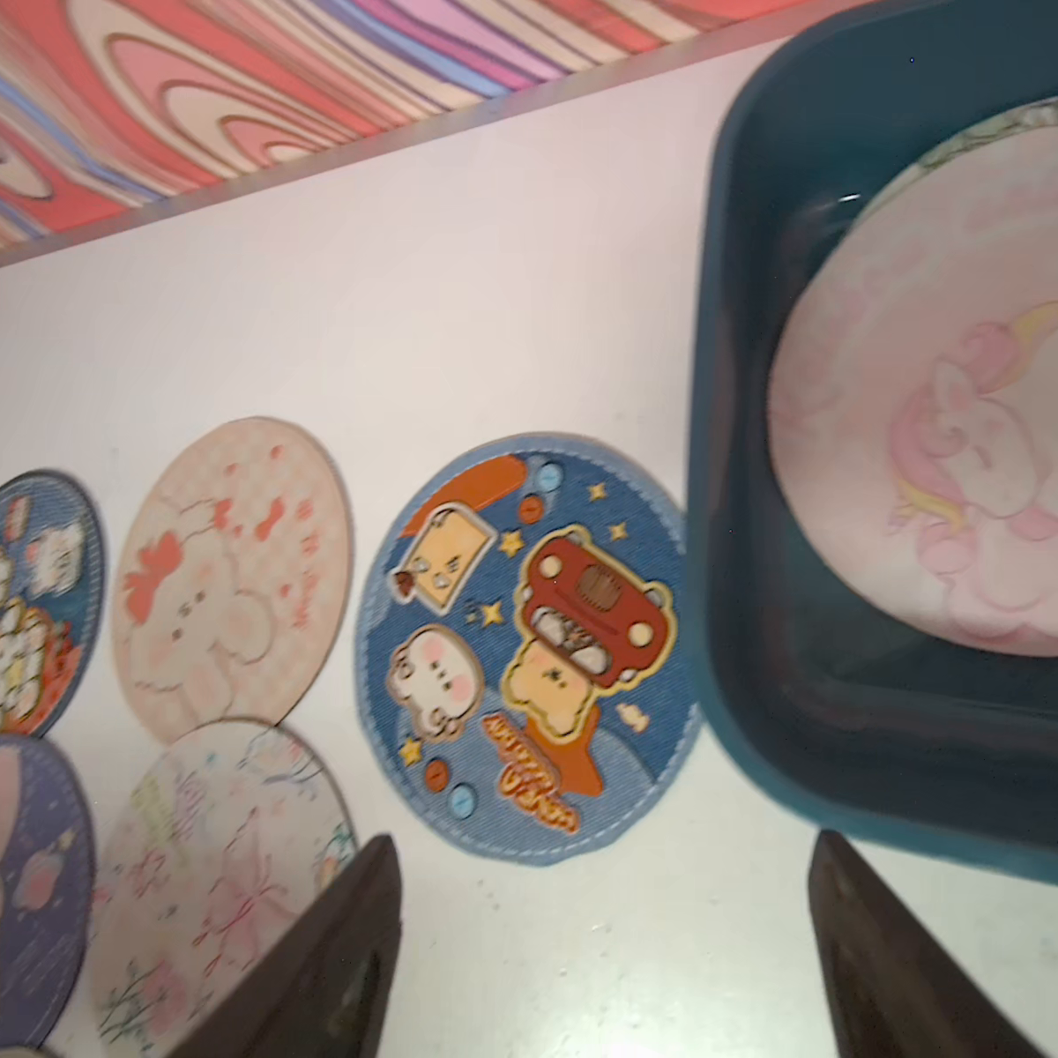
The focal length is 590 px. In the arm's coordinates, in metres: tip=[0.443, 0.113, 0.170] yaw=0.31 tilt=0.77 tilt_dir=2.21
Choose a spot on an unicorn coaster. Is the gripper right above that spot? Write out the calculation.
Unicorn coaster: pixel (1054, 385)
Going straight down, the gripper lands at: (728, 763)
Error right in the picture: about 0.126 m
Error up in the picture: about 0.128 m
Picture right, in the arm's axes = (cos(yaw), sin(yaw)) = (cos(0.31), sin(0.31)) = (0.952, 0.305)
Picture up, in the arm's axes = (-sin(yaw), cos(yaw)) = (-0.305, 0.952)
Move = error right * picture right + error up * picture up = 0.126 * (0.952, 0.305) + 0.128 * (-0.305, 0.952) = (0.081, 0.160) m
New position = tip + move = (0.443, 0.113) + (0.081, 0.160) = (0.524, 0.273) m
Length of the move = sqrt(0.081^2 + 0.160^2) = 0.179 m
Lined up (within 0.02 m)? 0.179 >= 0.02, so no
